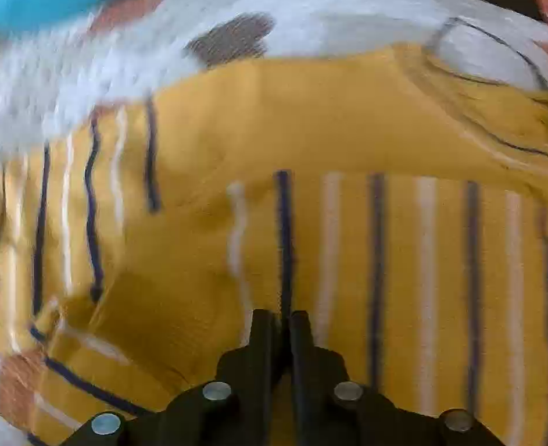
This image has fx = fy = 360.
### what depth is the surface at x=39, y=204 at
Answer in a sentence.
The estimated depth of the surface at x=39, y=204 from the camera is 204 millimeters.

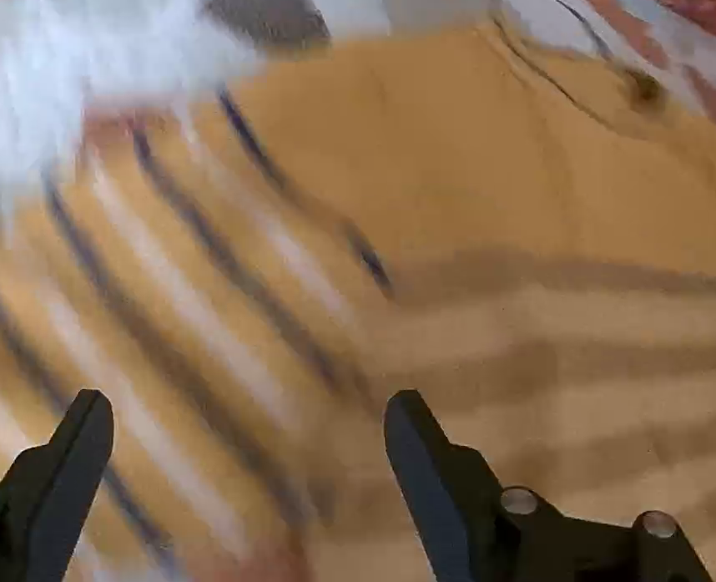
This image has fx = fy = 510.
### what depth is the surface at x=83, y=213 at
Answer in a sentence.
The estimated depth of the surface at x=83, y=213 from the camera is 182 millimeters.

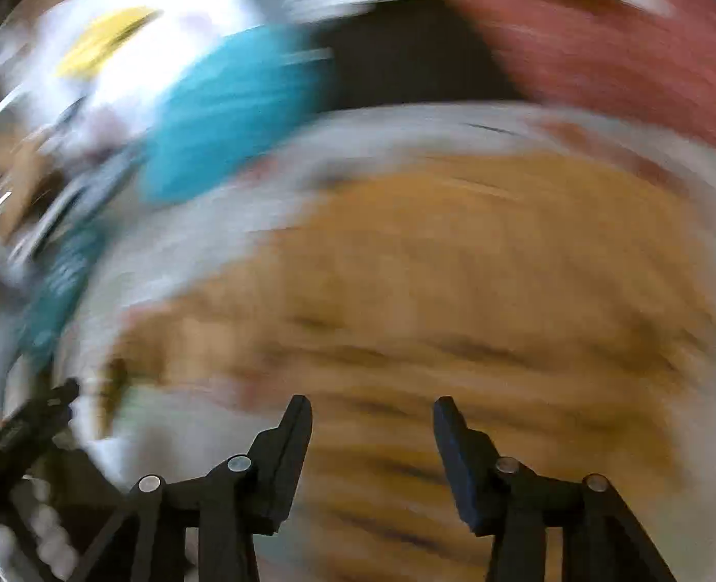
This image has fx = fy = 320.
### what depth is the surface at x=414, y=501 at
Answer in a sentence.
The estimated depth of the surface at x=414, y=501 from the camera is 154 millimeters.

